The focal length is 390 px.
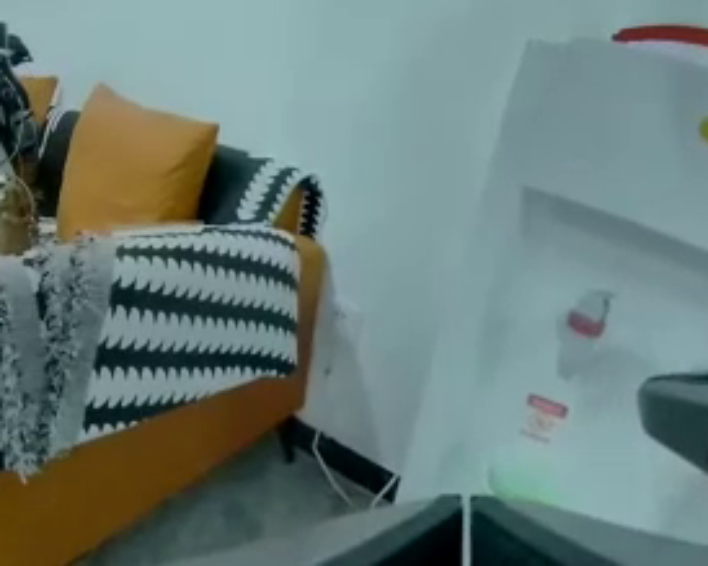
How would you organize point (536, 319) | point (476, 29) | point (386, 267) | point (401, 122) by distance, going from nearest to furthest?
point (536, 319)
point (476, 29)
point (401, 122)
point (386, 267)

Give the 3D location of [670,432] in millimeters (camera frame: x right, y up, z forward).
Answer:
(119, -59, 110)

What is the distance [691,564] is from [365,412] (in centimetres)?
77.7

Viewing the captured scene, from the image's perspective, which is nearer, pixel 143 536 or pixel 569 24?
pixel 569 24

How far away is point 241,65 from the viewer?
32.03 inches

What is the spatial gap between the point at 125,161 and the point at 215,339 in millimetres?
471

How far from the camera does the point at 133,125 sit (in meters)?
0.787

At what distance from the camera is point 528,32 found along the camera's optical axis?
472 mm

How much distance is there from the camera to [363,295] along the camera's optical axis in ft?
2.383

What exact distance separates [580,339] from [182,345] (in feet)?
1.498

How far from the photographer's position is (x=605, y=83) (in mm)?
183

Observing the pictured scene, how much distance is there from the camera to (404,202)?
2.097ft

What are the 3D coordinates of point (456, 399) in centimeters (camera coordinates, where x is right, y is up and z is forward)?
(7.8, -9.4, 29.4)

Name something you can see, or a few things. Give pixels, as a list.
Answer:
- dispenser (678, 241)

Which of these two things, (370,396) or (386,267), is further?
(370,396)

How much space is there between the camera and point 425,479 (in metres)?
0.328

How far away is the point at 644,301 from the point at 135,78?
1.356 m

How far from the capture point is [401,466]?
77.1 centimetres
